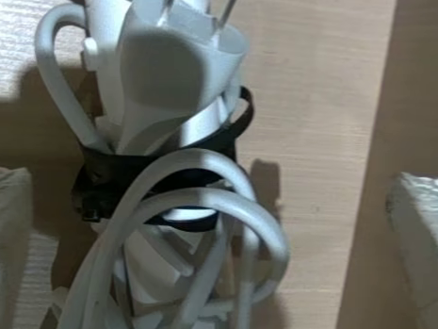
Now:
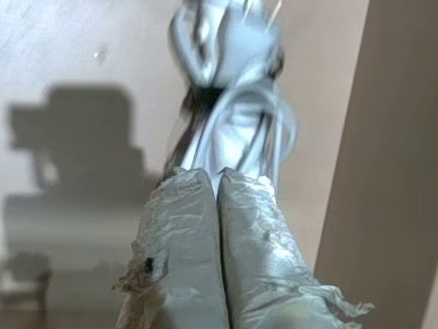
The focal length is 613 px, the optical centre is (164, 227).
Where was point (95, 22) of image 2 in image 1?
out of view
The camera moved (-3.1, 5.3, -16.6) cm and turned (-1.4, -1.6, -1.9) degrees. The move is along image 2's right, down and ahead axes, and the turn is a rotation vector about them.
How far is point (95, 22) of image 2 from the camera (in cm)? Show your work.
Same point in image 1: out of view, so can't triangulate
Estimated depth ≈ 33.9 cm
